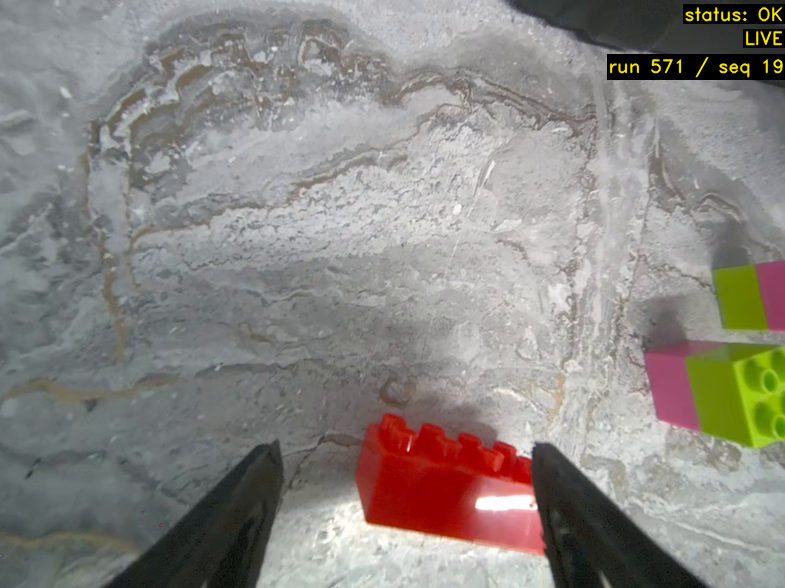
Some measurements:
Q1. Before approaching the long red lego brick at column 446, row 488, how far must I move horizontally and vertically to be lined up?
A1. right by 1.2 cm; down by 1.3 cm

